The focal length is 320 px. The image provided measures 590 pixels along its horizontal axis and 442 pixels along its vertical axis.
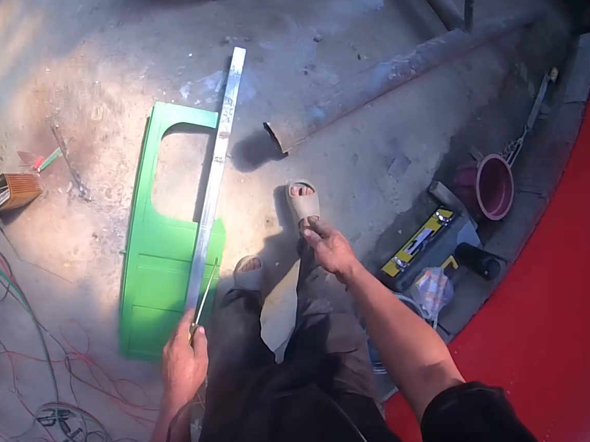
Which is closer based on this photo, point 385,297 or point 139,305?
point 385,297

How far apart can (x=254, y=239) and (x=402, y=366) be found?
0.949m

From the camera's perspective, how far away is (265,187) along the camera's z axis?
1.271 meters

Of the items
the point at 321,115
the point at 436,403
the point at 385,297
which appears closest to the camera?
the point at 436,403

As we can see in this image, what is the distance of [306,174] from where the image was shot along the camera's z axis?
4.183 feet

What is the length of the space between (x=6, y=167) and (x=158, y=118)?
2.864 ft

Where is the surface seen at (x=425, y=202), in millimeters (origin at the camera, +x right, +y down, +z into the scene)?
(620, -92, 1389)

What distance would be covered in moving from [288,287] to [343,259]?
30.46 inches

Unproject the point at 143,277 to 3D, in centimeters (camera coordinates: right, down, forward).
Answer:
(-58.3, 21.9, 111.1)

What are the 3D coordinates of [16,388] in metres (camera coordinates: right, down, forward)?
(-1.671, 1.068, 1.177)

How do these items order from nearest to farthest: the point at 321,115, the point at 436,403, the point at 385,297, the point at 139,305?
the point at 436,403
the point at 385,297
the point at 321,115
the point at 139,305

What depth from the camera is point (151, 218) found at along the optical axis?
110.6 cm

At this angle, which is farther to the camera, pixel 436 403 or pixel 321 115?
pixel 321 115

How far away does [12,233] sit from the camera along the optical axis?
1.097 meters

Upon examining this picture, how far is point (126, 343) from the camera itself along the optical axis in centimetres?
113.8

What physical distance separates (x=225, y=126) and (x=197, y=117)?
0.390 feet

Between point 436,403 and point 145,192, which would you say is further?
point 145,192

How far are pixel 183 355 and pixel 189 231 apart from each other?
2.541ft

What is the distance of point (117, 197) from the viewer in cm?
117.2

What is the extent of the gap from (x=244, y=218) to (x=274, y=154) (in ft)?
0.934

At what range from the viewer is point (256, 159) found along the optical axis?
1231 millimetres

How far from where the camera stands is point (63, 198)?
111.9 cm

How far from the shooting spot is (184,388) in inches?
17.05
